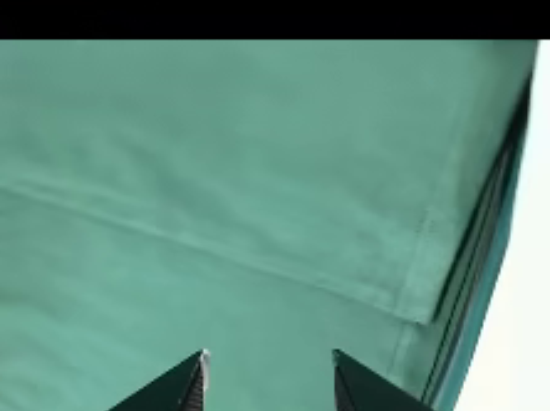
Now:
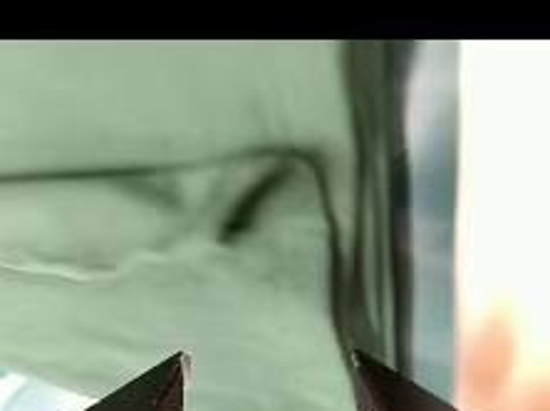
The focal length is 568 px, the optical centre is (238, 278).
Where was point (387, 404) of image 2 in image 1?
on the gripper
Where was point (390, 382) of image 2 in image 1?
on the gripper
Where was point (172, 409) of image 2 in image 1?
on the gripper
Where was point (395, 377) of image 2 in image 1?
on the gripper
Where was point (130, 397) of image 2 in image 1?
on the gripper
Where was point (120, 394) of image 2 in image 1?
on the gripper
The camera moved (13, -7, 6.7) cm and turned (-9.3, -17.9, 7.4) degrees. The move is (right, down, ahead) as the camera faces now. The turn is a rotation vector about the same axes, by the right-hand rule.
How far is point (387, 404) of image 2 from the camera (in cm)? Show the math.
In image 1: it moves with the camera, so can't triangulate
Depth ≈ 12.9 cm
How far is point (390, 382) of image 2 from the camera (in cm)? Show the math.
In image 1: it moves with the camera, so can't triangulate
Depth ≈ 13.8 cm
